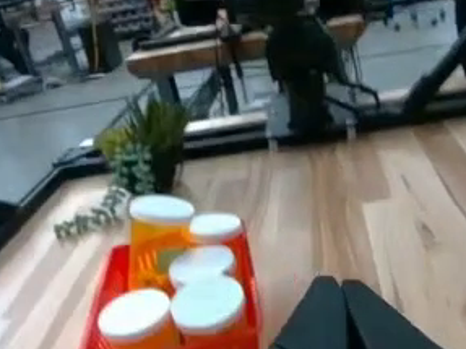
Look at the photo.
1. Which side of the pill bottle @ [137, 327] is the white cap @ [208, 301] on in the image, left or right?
Right.
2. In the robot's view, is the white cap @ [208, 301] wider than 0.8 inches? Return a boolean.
True
